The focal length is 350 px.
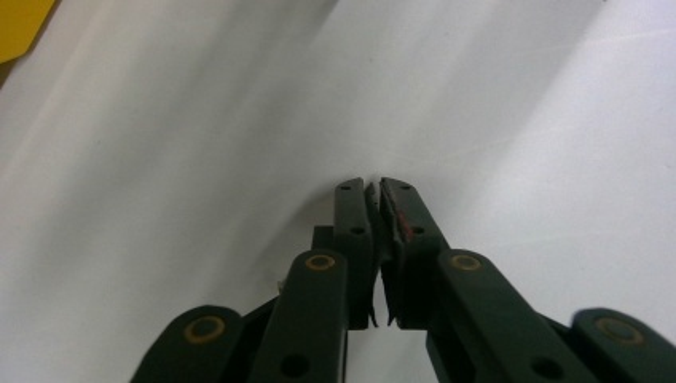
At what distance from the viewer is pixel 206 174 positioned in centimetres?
11.1

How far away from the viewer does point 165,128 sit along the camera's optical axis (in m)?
0.111

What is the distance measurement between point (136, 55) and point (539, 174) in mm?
134

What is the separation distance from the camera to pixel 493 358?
0.158ft

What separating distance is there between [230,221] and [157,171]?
0.029 m

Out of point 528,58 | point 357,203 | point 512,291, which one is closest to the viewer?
point 512,291

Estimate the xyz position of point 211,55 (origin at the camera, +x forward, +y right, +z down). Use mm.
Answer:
(109, -40, -43)

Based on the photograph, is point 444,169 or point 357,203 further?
point 444,169

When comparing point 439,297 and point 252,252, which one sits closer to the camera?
point 439,297

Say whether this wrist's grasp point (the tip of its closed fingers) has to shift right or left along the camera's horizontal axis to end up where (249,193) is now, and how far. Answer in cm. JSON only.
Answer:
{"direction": "left", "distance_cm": 3.8}

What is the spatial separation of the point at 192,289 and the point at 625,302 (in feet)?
0.456

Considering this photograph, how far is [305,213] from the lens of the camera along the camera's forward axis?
0.111m

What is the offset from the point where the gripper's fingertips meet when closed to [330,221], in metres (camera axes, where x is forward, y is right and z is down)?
(-0.003, -0.012, 0.002)

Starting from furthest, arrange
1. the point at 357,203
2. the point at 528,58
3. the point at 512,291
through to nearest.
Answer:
the point at 528,58 > the point at 357,203 > the point at 512,291

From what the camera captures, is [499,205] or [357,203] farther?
[499,205]

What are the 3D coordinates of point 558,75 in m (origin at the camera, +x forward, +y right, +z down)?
(0.107, 0.068, -0.036)

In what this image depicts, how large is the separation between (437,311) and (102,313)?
0.109m

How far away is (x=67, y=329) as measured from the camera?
11.5 cm

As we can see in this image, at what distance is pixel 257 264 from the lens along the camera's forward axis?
0.112 meters

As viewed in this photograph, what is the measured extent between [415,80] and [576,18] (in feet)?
0.173

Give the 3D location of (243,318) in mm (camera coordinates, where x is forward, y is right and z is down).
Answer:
(63, -17, 23)

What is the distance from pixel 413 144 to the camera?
0.357 ft

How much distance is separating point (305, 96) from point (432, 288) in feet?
0.225

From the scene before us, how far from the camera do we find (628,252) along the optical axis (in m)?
0.108

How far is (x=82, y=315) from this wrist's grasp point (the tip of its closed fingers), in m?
0.101

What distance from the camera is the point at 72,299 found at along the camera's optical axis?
0.114m

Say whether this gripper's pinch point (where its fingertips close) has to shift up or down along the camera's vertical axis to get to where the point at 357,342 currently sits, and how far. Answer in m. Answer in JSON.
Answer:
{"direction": "down", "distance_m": 0.041}
